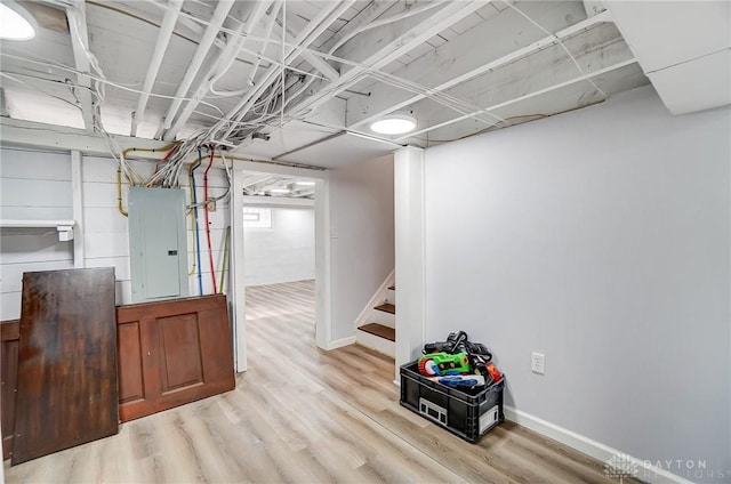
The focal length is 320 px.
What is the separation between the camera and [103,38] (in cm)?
148

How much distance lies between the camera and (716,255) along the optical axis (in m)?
1.48

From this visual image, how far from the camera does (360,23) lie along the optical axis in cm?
141

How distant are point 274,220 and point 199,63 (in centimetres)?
746

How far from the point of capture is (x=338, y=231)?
3.71 m

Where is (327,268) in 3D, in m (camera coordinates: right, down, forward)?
(-0.44, 0.31, 3.64)

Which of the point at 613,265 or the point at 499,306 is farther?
the point at 499,306

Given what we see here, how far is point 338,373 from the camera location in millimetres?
3023

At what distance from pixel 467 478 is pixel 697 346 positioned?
1308mm

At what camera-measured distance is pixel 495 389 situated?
211cm

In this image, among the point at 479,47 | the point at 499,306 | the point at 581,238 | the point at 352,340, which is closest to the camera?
the point at 479,47

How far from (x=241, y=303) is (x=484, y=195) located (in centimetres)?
236

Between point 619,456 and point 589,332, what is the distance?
0.66 metres

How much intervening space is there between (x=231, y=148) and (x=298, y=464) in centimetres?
241

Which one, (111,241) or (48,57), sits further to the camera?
(111,241)

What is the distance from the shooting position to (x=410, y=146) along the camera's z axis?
261 cm

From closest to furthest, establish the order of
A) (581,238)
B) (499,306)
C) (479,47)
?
(479,47)
(581,238)
(499,306)

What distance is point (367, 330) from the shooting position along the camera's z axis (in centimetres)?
378

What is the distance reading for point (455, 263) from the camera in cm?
250

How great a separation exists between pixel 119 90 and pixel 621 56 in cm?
275

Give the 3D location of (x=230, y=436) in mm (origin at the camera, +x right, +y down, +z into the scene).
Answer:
(-883, 1271, 2080)

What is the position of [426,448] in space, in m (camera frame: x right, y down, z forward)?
(0.37, 1.26, 1.96)

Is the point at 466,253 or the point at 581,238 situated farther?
the point at 466,253
